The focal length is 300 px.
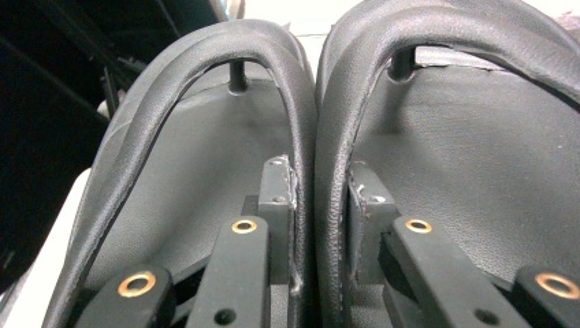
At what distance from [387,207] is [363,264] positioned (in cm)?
1.7

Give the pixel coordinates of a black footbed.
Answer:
[452,164]

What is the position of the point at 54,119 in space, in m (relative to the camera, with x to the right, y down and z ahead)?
(-0.891, -0.167, 1.117)

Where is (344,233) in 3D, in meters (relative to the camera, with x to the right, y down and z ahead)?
(0.016, 0.020, 0.086)

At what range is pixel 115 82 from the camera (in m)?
1.354

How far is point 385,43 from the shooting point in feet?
0.306

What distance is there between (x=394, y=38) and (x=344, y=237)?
0.063 m

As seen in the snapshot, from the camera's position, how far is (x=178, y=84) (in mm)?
131

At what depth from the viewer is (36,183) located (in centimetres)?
106.3

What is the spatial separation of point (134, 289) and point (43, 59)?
4.677 ft

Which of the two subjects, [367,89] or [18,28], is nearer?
[367,89]

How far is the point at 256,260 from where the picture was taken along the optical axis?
60 millimetres

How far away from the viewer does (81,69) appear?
4.107 ft

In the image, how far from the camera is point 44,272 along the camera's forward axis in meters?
0.369

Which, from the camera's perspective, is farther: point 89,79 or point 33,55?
point 89,79

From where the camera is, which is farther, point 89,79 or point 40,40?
point 89,79

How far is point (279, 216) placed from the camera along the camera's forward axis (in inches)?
3.03
